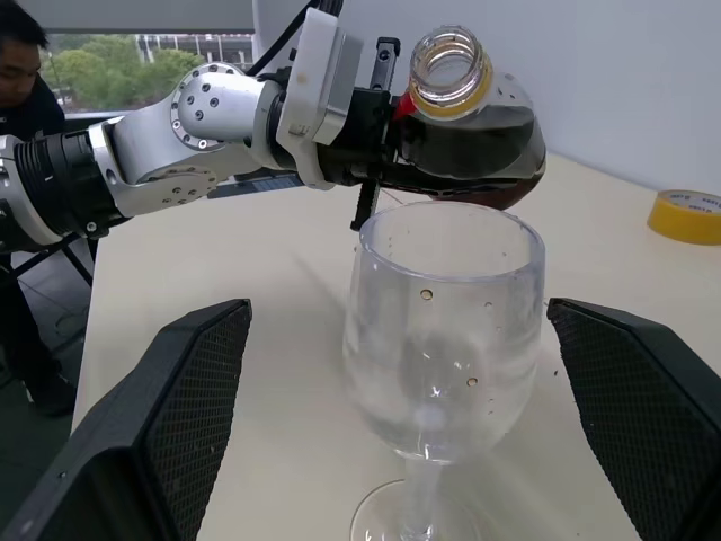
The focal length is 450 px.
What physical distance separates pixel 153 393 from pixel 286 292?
36.5 cm

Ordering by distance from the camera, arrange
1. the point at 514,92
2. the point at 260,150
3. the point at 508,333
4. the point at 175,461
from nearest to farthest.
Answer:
the point at 175,461 < the point at 508,333 < the point at 514,92 < the point at 260,150

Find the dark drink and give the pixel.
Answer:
(479,158)

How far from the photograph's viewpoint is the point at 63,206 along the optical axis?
0.886 ft

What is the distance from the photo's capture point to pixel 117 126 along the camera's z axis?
0.28 metres

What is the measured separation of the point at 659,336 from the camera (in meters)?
0.07

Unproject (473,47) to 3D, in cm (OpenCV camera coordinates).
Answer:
(4.8, -9.1, 17.9)

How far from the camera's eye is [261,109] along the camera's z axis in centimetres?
25.4

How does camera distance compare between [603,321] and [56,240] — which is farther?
[56,240]

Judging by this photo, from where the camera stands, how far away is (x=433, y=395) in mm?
139

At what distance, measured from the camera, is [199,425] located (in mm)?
72

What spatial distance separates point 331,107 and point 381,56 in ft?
0.22

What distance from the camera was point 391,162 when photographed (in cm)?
25.4

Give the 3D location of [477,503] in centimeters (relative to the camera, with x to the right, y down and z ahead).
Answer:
(6.6, 12.6, 24.0)

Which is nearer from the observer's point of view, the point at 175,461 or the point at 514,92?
the point at 175,461

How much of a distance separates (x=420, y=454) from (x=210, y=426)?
0.10 m

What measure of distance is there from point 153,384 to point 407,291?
81 mm

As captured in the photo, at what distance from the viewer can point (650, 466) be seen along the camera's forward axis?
6.9 centimetres

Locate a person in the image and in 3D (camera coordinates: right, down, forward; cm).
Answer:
[23, 62], at (-68.6, -43.3, 90.5)
